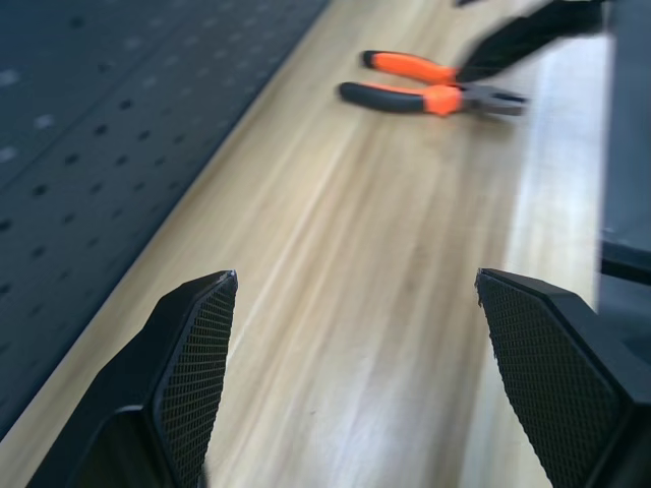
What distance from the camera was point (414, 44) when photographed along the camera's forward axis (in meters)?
0.395

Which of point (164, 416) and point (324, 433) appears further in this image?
point (324, 433)

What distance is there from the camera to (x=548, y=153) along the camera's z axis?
0.298 meters

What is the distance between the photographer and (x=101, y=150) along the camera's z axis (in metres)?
0.226

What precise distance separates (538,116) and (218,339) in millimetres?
329

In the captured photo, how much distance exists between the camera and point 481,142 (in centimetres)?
30.9

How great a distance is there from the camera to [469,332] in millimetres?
229

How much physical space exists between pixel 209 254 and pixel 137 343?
0.690 feet

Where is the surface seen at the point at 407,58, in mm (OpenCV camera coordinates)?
(73, -167, 355)

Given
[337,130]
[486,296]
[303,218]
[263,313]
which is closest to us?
[486,296]

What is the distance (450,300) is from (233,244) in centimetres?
14.6

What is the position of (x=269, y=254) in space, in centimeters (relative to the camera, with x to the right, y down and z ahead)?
(-3.7, 0.6, 26.9)

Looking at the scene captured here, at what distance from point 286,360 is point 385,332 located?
59 mm

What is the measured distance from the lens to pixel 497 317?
9.6cm

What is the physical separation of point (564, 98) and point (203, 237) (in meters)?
0.312

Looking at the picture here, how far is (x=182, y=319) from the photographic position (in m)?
0.073

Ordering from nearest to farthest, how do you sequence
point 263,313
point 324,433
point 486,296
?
point 486,296 < point 324,433 < point 263,313

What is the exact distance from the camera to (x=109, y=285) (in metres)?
0.262

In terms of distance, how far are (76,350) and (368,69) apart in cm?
32.8

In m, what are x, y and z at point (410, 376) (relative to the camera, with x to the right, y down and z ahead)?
(0.047, 0.072, 0.219)

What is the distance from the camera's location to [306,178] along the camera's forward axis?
0.304 metres

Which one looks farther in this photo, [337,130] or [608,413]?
[337,130]

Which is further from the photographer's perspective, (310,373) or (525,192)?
(525,192)
